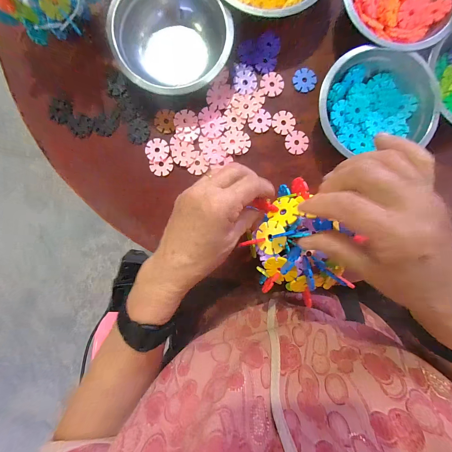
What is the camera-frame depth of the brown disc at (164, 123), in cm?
31.1
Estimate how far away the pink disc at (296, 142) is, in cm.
31.6
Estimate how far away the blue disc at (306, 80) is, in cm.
31.4
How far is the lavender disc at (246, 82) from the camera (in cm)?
31.0
